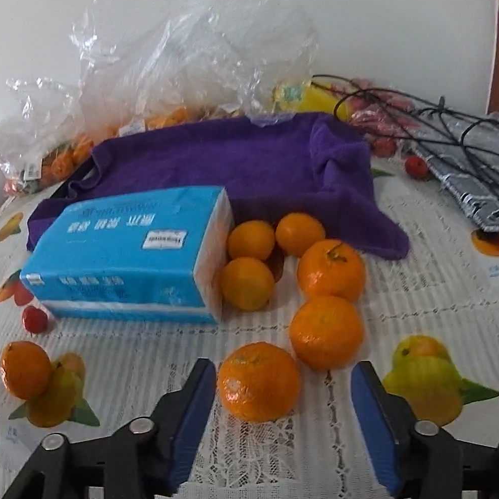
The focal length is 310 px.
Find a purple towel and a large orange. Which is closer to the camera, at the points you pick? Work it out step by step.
Purple towel: pixel (244, 153), depth ≈ 35.9 cm
Large orange: pixel (258, 378), depth ≈ 14.3 cm
Comparison: 14.3 < 35.9
Closer: large orange
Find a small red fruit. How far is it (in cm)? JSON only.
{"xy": [34, 319], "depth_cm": 19.3}
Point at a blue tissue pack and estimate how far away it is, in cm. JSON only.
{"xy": [137, 255], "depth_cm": 16.6}
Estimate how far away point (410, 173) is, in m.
0.30
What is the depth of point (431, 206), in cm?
26.4
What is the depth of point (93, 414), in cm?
15.9
